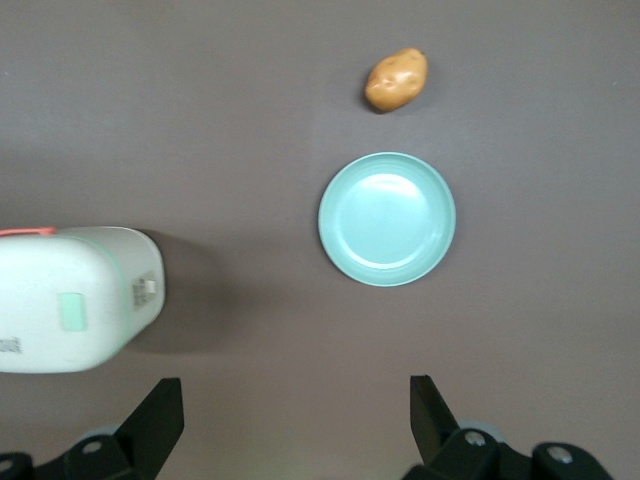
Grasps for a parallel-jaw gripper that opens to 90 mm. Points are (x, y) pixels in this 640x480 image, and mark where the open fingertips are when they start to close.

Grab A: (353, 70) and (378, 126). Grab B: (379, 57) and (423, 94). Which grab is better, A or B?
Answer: B

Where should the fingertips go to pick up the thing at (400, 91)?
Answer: [[383, 54], [408, 111]]

